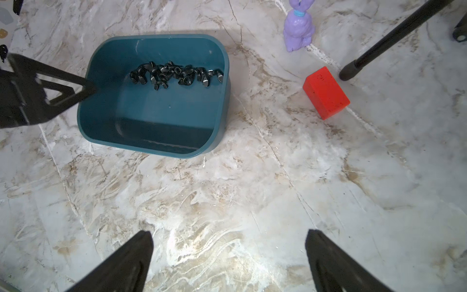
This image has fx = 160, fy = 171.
If the left half of the photo were blacked out, could you still see the tripod at [379, 43]?
Options: no | yes

yes

If you slide a sheet of paper down over the printed photo from its top edge, which of the red block at [325, 92] or the tripod at [379, 43] gets hidden first?
Options: the tripod | the red block

the tripod

